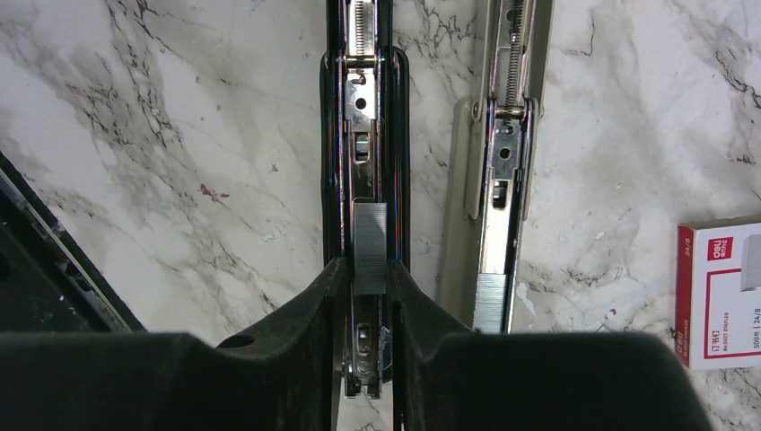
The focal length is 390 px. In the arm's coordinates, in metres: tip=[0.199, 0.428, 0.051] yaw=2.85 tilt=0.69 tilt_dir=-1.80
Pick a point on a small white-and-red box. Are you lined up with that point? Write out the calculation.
Small white-and-red box: pixel (720, 242)
Spot straight below the gripper: (369, 264)
Error right in the picture ≈ 0.149 m
Error up in the picture ≈ 0.003 m
Picture right, in the arm's axes = (cos(yaw), sin(yaw)) = (cos(2.85), sin(2.85)) = (-0.958, 0.287)
Picture up, in the arm's axes = (-sin(yaw), cos(yaw)) = (-0.287, -0.958)
Move = error right × picture right + error up × picture up = 0.149 × (-0.958, 0.287) + 0.003 × (-0.287, -0.958) = (-0.144, 0.040) m
Goal = tip + move = (0.199, 0.428) + (-0.144, 0.040) = (0.055, 0.468) m
Distance to move = √((-0.144)² + 0.040²) = 0.149 m
Lined up (within 0.02 m)? 0.149 ≥ 0.02, so no
